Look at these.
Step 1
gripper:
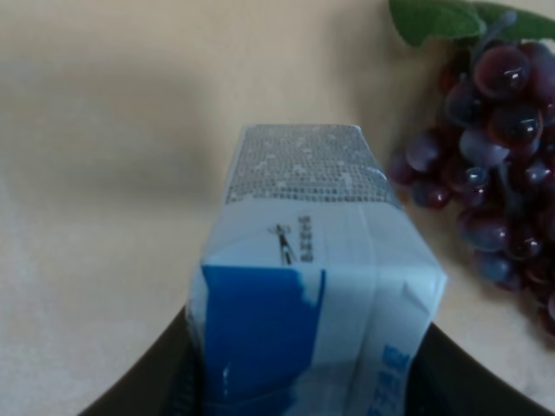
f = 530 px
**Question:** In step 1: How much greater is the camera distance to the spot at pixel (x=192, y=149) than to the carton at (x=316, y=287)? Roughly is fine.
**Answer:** 182 millimeters

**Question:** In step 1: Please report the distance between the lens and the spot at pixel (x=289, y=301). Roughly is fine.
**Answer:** 76 millimeters

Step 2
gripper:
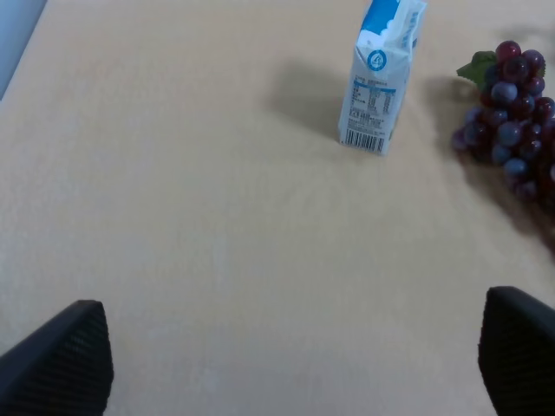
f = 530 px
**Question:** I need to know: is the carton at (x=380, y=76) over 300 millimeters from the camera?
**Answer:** yes

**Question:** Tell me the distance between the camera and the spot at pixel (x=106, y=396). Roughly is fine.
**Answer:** 117 millimeters

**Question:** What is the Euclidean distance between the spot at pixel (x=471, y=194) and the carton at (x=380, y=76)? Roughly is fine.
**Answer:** 128 millimeters

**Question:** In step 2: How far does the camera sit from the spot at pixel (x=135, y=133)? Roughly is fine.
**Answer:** 462 millimeters

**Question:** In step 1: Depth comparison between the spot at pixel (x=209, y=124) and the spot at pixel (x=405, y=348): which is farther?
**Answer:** the spot at pixel (x=209, y=124)

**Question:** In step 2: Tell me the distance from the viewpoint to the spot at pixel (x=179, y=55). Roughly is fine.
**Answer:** 512 millimeters

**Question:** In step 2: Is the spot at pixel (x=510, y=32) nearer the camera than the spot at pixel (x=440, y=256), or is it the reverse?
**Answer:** the spot at pixel (x=440, y=256)

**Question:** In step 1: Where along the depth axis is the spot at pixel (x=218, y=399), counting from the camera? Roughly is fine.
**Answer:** 88 millimeters

